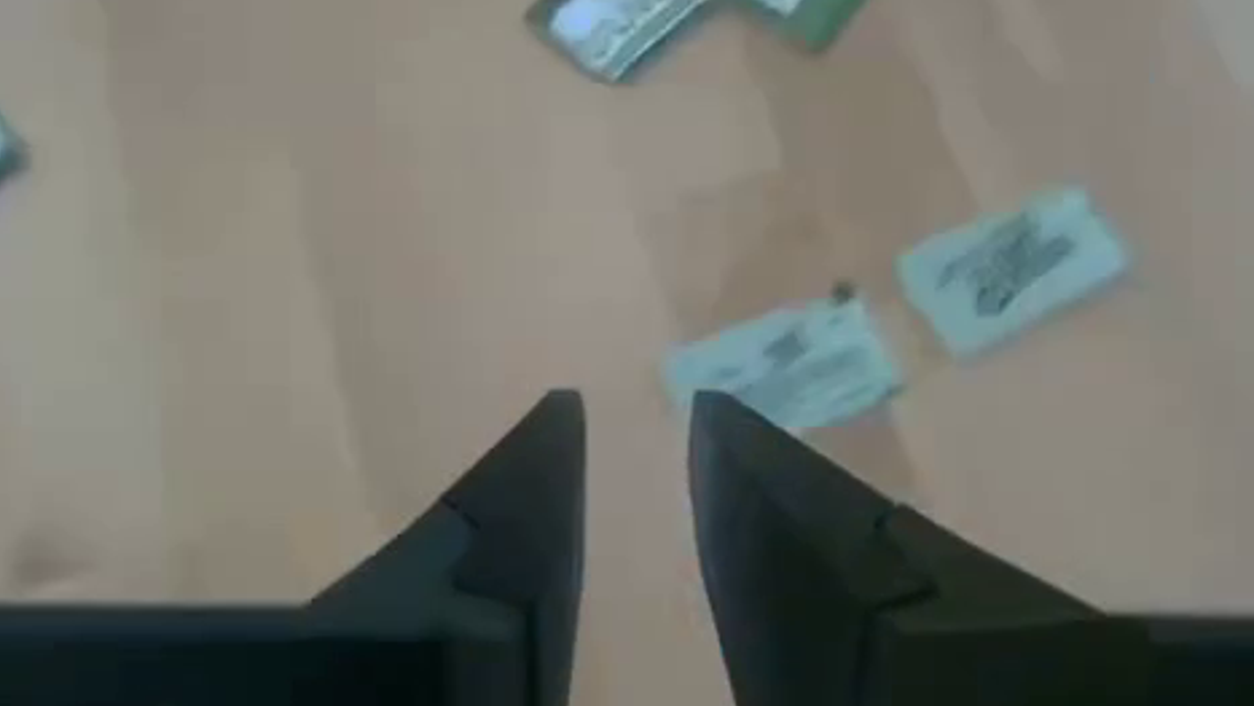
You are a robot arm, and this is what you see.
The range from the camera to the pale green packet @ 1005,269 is 25 centimeters.
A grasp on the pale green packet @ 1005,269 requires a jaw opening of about 3 centimeters.
